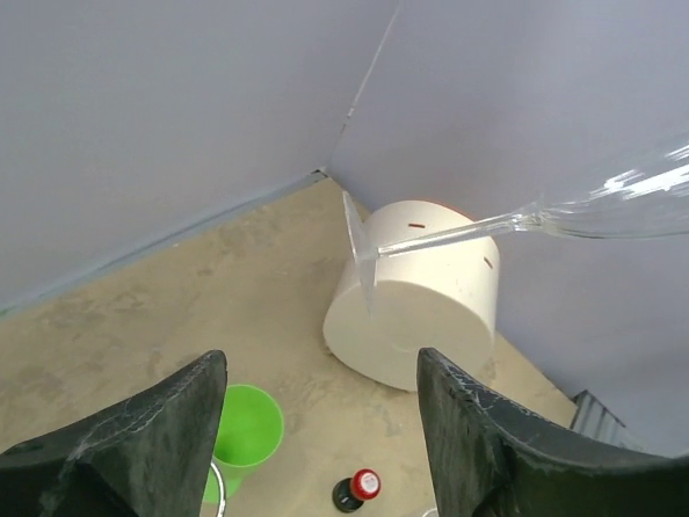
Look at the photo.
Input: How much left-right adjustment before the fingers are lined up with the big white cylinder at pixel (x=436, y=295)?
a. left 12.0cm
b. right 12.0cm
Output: b
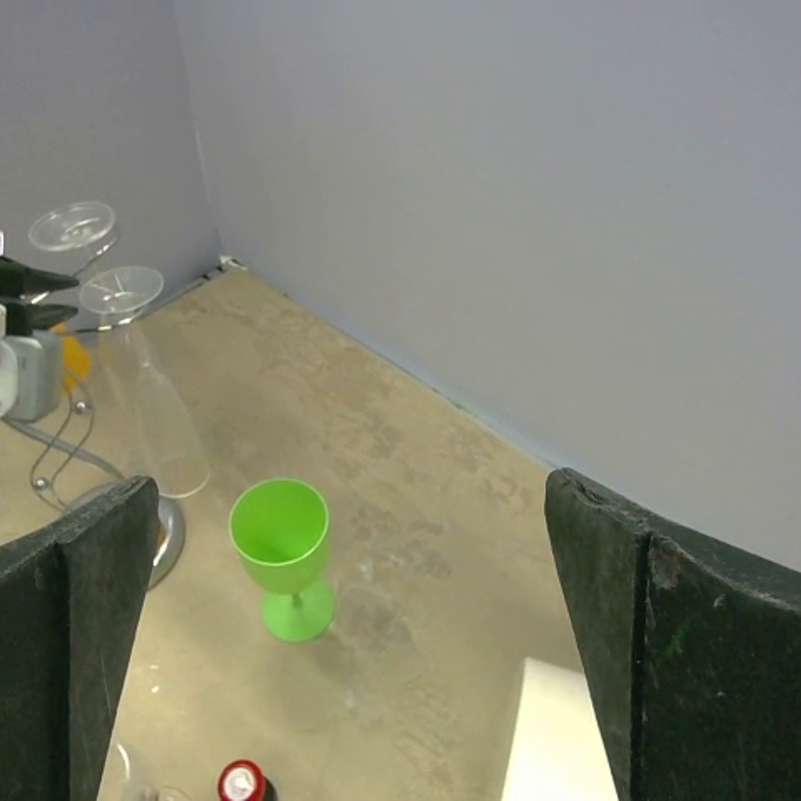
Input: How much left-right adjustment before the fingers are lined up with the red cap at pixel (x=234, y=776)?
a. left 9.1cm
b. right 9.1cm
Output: a
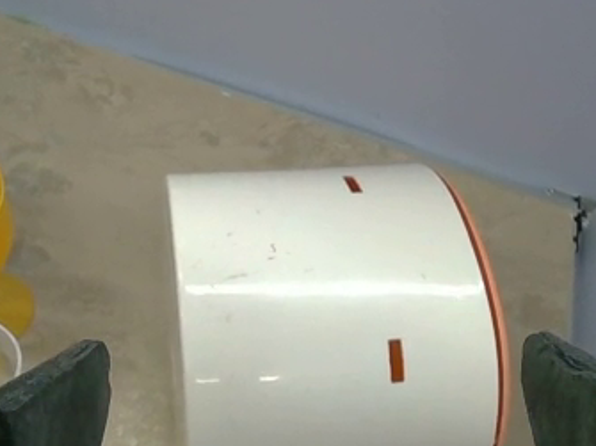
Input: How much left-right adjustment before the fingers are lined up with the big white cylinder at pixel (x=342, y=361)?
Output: Right 1.4cm
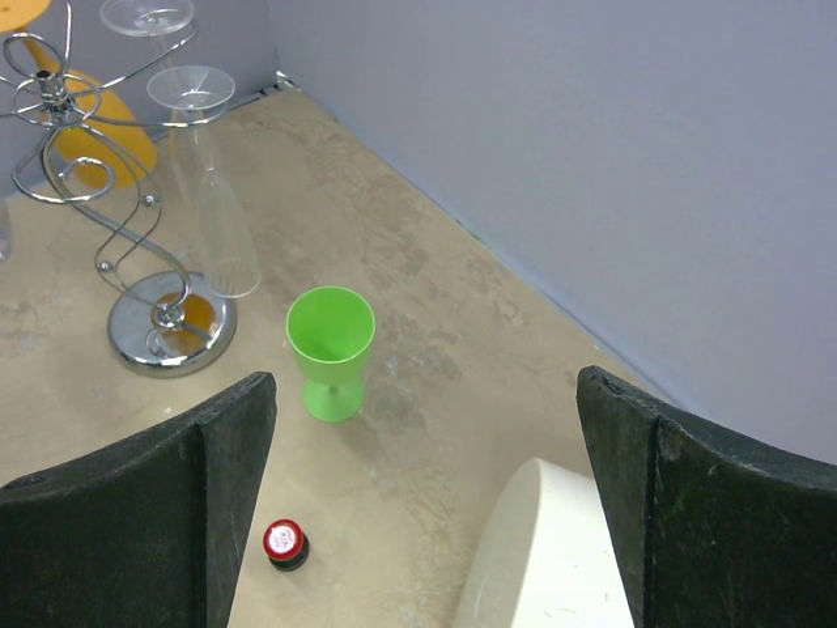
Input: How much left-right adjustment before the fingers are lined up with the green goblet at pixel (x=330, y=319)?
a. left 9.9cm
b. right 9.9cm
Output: a
